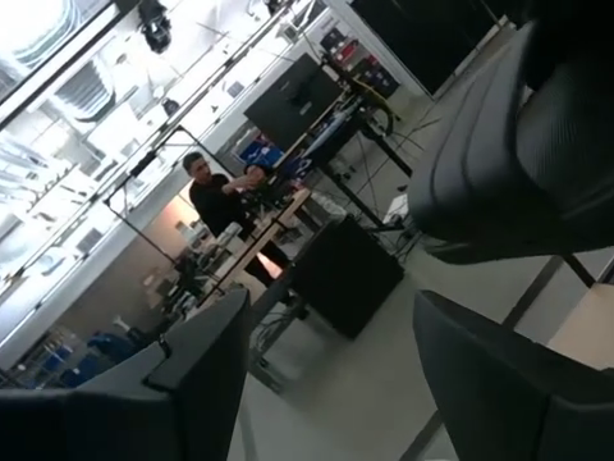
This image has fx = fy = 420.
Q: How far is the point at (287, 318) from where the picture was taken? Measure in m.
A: About 3.14 metres from the camera.
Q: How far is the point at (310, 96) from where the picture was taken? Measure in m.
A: About 3.09 metres from the camera.
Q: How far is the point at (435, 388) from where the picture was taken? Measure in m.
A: About 0.09 metres from the camera.
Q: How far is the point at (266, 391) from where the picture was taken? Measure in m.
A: About 3.16 metres from the camera.
